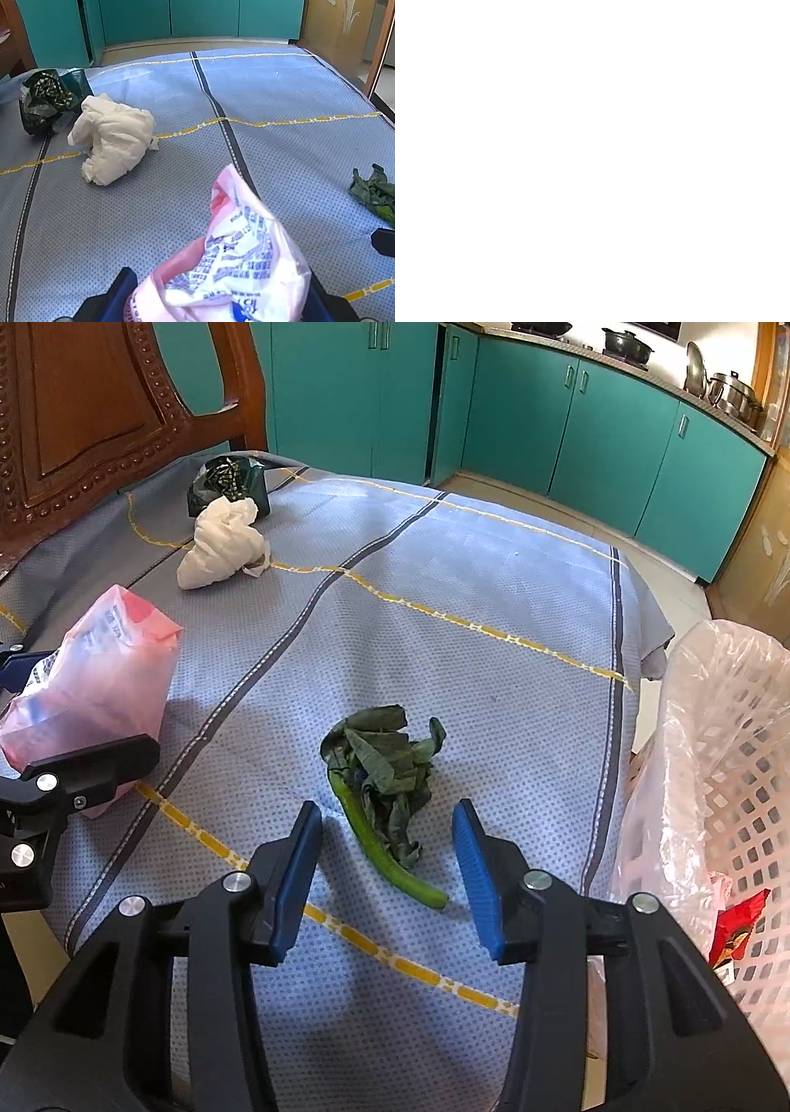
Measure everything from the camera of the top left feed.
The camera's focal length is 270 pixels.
Relative to the camera, the point at (312, 195) is deeper than the pink plastic bag at pixel (226, 307) by 9 cm.
The point at (13, 304) sits 12 cm from the camera.
Relative to the camera, the point at (32, 129) sits at a depth of 22 cm.
